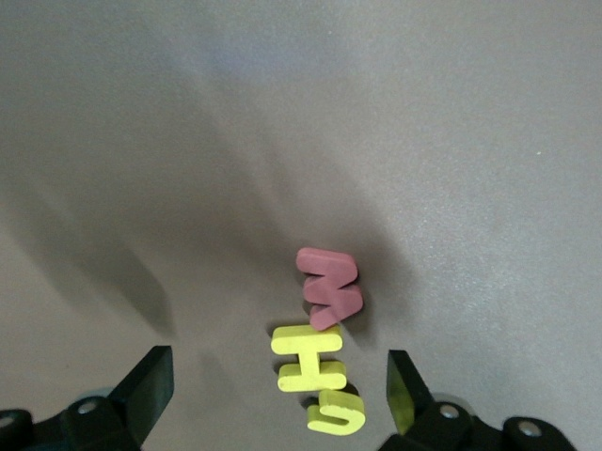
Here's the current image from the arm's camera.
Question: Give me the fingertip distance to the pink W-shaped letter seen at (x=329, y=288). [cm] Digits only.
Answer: 4.6

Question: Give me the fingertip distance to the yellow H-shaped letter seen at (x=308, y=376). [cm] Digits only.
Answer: 1.3

